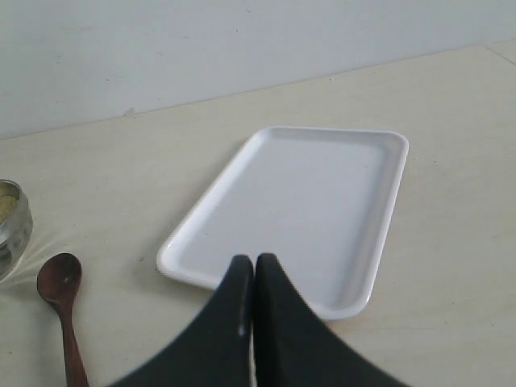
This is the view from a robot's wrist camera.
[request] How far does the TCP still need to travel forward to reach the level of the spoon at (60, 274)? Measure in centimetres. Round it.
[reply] 22
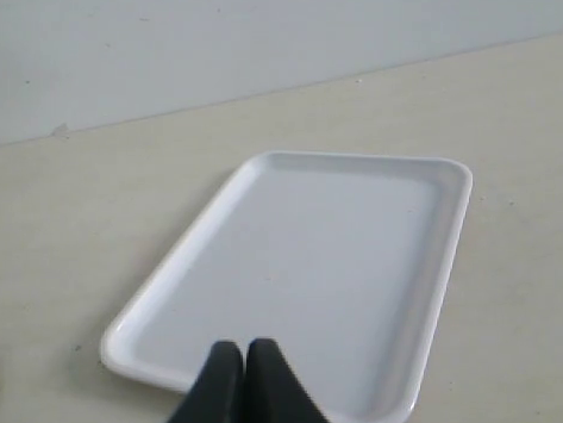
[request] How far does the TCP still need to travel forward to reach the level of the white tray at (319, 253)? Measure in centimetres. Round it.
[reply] 29
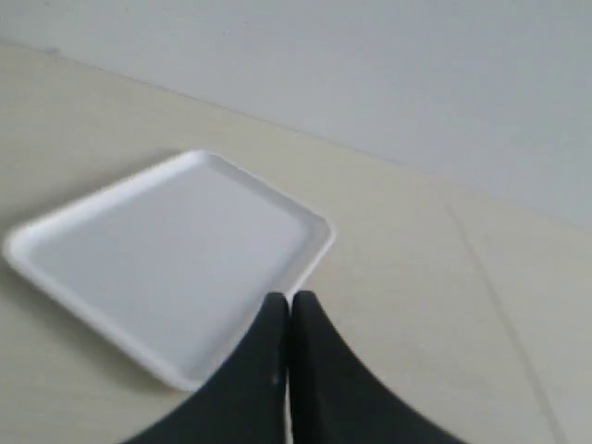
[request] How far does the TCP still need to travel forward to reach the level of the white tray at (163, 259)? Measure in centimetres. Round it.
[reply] 24
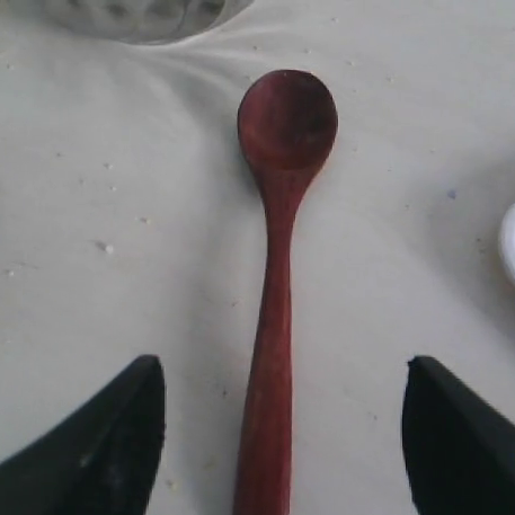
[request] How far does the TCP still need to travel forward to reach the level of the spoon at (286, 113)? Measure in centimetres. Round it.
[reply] 14
